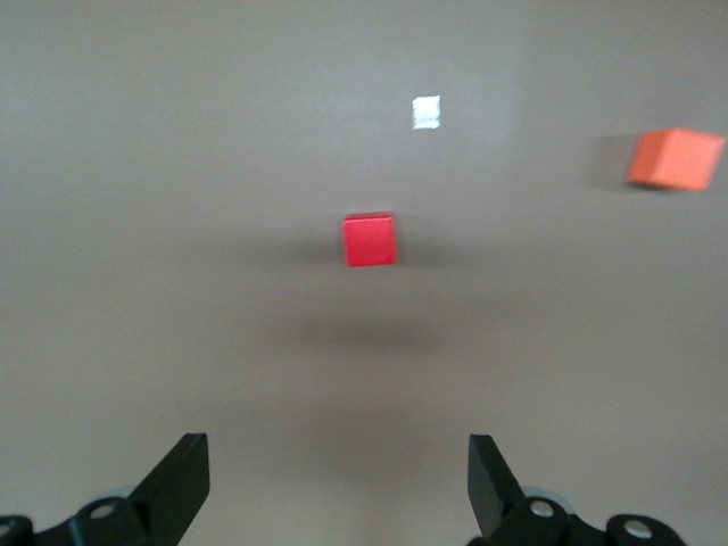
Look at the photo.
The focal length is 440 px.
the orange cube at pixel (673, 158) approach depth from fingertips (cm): 26
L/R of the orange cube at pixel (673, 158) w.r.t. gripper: right
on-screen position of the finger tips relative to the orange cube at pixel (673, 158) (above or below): below
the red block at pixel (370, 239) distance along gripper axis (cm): 28
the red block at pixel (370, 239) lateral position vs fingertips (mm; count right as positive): +13
